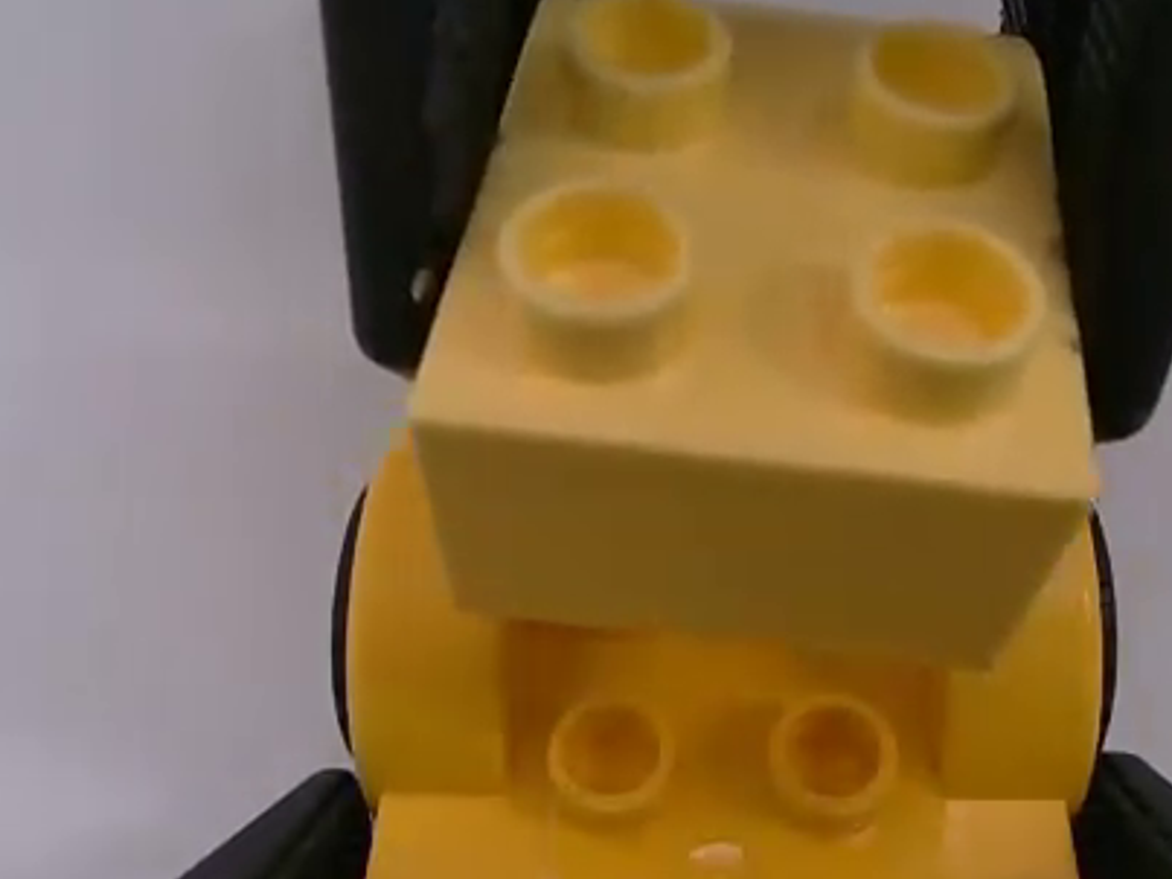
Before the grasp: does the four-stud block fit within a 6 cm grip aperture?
Yep.
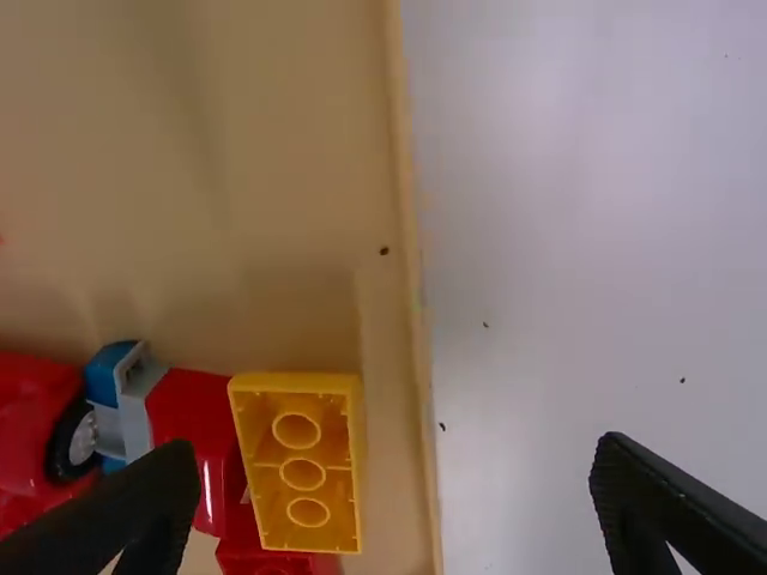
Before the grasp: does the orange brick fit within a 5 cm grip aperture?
Yep.
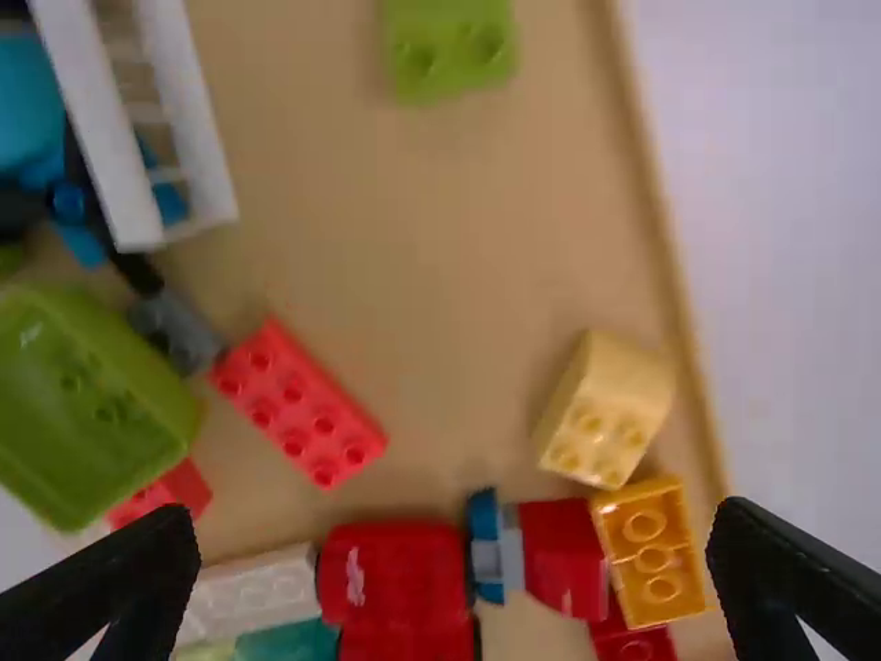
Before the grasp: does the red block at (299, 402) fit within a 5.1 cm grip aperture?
Yep.
